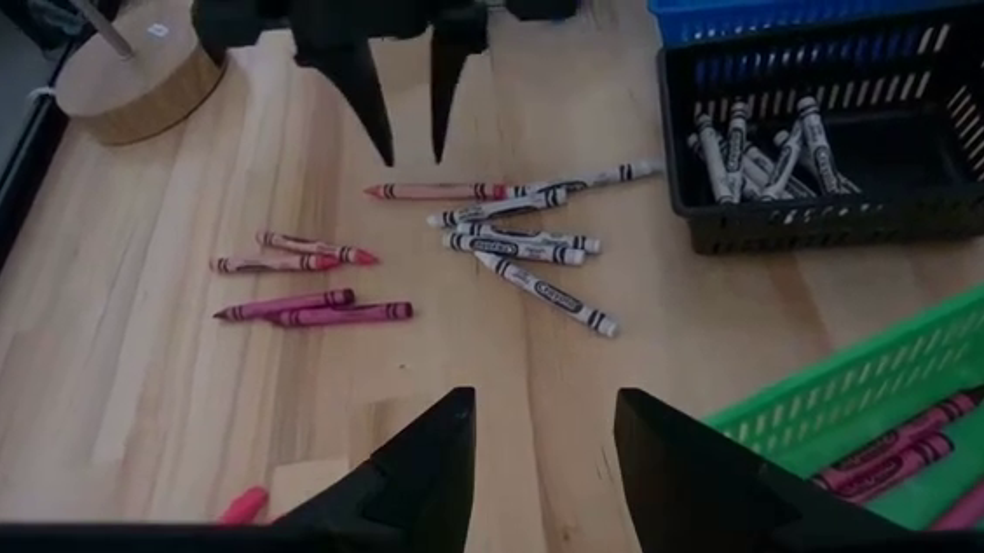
[request] Looking at the image, is the green tray located at column 977, row 341 to the left or to the right of the gripper's fingertips?
[reply] right
[request] Of the maroon crayon located at column 955, row 407 and the basket located at column 927, row 81, which would the gripper's fingertips have to travel farther to reach?
[reply] the basket
[request] In image coordinates, must the basket located at column 927, row 81 move up or down to reach the green tray located at column 977, row 341?
[reply] down
[request] Does a forward translation of 0.2 meters carry the gripper's fingertips past the point level with the green tray located at column 977, row 341?
[reply] yes
